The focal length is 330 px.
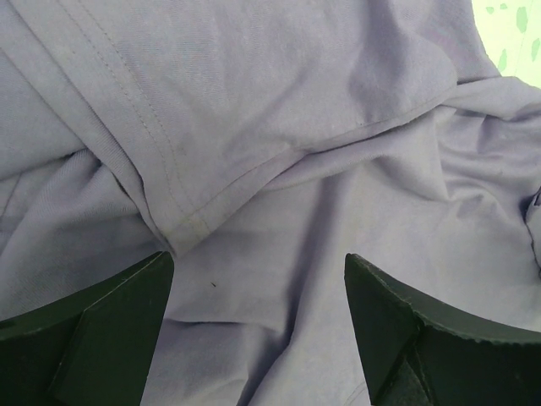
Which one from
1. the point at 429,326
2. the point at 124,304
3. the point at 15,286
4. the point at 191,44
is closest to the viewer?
the point at 429,326

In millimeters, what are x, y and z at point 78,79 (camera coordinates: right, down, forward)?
(-83, -53, 137)

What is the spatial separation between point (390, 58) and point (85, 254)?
175 mm

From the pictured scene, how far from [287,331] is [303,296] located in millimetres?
25

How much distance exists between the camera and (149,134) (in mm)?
152

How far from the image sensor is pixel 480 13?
230 millimetres

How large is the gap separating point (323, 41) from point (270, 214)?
10.2cm

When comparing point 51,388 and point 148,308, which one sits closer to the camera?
point 51,388

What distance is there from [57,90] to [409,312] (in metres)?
0.157

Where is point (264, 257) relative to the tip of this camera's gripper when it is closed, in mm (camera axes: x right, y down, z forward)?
(1, 7, 49)

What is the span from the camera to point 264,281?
0.201 metres

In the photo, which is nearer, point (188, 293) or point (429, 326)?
point (429, 326)

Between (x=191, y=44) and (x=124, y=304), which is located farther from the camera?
(x=191, y=44)

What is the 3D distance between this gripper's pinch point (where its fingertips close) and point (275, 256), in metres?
0.053

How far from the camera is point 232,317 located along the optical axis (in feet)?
0.642

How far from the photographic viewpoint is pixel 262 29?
0.171m

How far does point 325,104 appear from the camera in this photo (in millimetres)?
193

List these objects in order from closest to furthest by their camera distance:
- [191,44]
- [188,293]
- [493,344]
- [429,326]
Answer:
[493,344] < [429,326] < [191,44] < [188,293]

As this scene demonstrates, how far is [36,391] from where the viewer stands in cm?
6.3

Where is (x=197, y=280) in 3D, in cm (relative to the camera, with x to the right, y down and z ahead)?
(-4.4, 4.1, 18.3)

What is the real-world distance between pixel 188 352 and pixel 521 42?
1.066ft

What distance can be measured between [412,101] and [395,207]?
0.276 feet

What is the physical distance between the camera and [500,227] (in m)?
0.287

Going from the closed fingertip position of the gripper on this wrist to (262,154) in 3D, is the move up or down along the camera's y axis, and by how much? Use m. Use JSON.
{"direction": "up", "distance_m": 0.053}

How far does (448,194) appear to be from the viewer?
25.2cm

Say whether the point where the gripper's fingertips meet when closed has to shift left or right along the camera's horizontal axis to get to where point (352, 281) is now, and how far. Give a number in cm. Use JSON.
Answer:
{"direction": "right", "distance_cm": 3.9}

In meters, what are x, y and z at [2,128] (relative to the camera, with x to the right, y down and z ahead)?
(-0.112, -0.031, 0.134)
